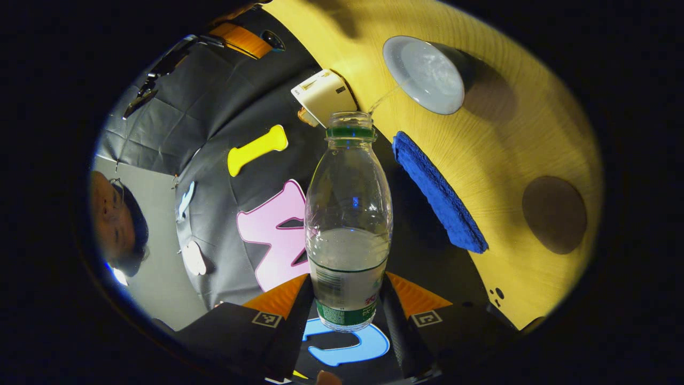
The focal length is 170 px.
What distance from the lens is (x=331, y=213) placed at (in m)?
0.094

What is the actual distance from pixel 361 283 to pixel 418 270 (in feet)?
1.119

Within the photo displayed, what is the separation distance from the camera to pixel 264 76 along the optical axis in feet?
1.432

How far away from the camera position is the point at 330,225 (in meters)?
0.095

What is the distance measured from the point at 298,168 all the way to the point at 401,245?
15.45 inches

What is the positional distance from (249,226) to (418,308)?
563 mm

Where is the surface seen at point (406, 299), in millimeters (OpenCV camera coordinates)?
(44, 79, 89)

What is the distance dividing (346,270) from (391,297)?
4.6cm

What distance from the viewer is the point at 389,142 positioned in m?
0.493

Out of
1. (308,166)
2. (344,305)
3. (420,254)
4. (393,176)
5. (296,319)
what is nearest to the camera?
(296,319)

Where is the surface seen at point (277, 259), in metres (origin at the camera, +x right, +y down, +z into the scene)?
(-0.188, 0.214, 0.444)

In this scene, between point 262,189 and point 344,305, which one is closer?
point 344,305

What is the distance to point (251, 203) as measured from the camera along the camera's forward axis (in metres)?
0.528

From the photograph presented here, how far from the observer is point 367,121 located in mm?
93

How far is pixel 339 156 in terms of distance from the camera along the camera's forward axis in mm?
94

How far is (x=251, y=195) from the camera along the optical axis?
53.3 cm

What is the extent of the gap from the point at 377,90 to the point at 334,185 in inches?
14.27

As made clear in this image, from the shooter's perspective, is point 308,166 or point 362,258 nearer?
point 362,258

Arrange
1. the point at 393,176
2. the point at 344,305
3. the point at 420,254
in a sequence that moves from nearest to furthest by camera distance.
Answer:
the point at 344,305 < the point at 420,254 < the point at 393,176

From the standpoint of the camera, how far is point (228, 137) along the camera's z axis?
656 mm

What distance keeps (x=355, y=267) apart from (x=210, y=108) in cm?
75.2

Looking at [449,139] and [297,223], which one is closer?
[449,139]

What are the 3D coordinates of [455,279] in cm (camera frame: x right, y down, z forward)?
(30.0, 25.1, 32.3)
